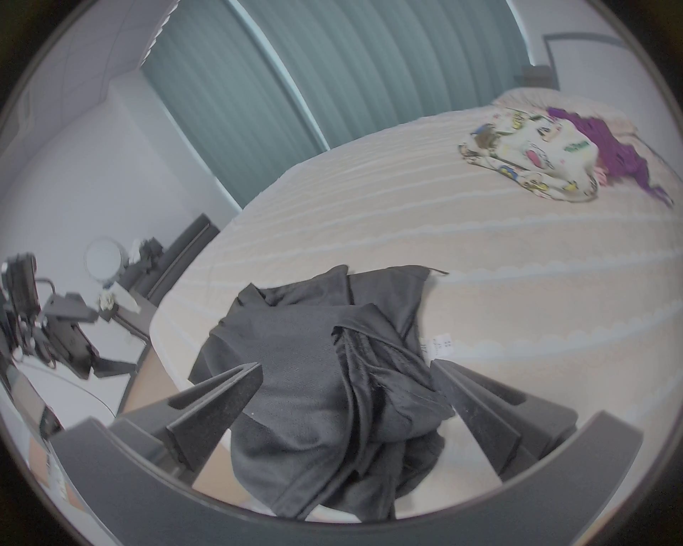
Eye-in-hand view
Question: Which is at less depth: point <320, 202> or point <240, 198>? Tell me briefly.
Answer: Point <320, 202>, it seems.

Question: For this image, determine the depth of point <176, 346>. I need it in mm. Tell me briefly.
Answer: Around 326 mm.

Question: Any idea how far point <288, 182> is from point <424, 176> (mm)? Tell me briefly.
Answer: Roughly 793 mm.

